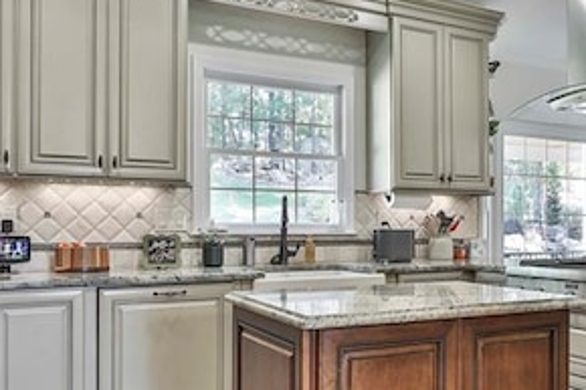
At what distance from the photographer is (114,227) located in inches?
147

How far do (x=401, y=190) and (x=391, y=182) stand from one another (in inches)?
4.1

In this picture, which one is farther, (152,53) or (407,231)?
(407,231)

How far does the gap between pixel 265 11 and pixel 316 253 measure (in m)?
1.51

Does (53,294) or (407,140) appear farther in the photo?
(407,140)

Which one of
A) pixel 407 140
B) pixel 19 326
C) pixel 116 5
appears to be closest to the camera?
pixel 19 326

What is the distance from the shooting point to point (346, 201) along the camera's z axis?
4.41m

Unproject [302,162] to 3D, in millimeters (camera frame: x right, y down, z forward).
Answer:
(77, -206, 4359)

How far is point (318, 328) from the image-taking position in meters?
1.68

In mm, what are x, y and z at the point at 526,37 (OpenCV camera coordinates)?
(1974, -1325, 5362)

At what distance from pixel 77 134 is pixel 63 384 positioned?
1196mm

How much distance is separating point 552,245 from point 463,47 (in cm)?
266

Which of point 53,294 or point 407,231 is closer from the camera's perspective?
point 53,294

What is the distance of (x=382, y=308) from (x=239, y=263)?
2274 mm

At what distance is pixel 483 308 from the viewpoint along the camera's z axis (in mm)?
1867

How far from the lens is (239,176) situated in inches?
164

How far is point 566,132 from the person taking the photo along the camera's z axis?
6186mm

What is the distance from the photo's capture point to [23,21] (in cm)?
331

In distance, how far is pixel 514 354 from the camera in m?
1.92

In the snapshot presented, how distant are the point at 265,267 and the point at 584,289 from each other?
1.82 metres

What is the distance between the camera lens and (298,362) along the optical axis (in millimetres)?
1704

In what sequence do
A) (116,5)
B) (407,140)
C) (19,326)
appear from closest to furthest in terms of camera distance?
1. (19,326)
2. (116,5)
3. (407,140)

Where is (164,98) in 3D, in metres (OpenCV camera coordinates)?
(-0.65, -0.50, 3.57)
